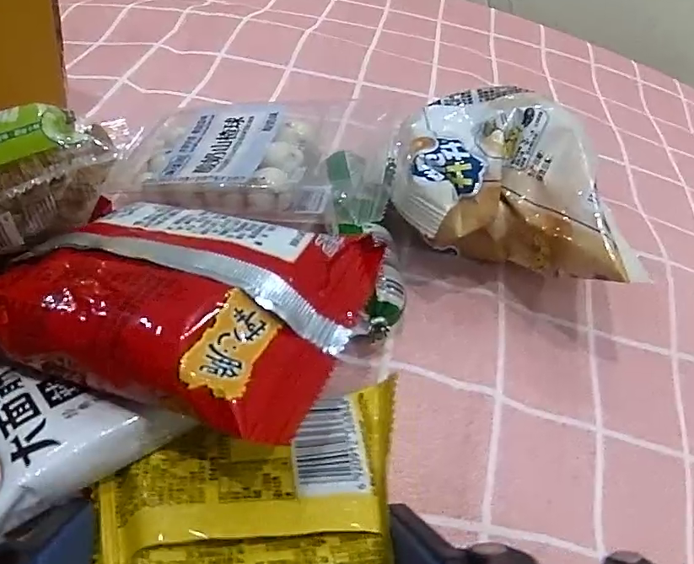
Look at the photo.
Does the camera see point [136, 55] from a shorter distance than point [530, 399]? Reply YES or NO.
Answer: NO
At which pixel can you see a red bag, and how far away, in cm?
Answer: [148, 314], 14.3 cm
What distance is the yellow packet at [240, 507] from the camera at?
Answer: about 13.9 cm
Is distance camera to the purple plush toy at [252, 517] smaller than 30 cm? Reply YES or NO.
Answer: This photo doesn't show any purple plush toy.
